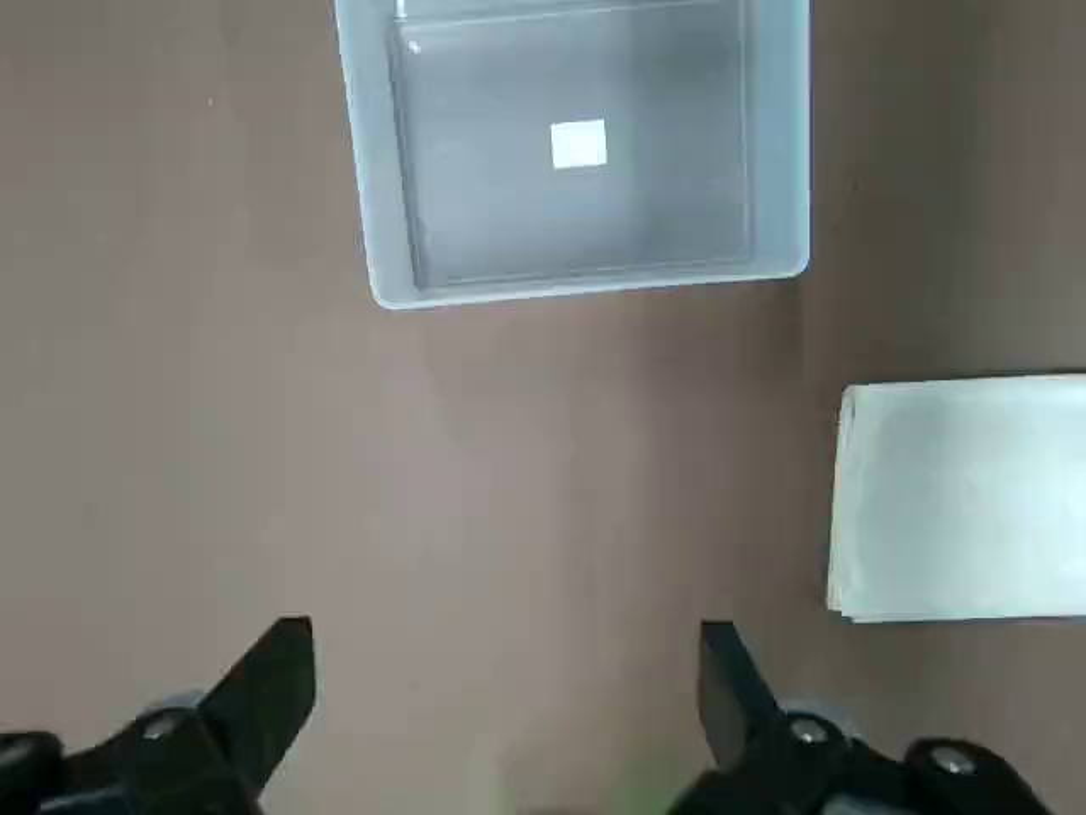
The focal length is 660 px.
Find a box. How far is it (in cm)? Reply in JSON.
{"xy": [577, 151], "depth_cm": 55.9}
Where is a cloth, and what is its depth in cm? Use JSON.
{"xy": [968, 491], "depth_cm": 59.5}
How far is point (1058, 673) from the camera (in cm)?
64.2
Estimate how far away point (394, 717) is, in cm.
66.0
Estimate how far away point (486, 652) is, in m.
0.644
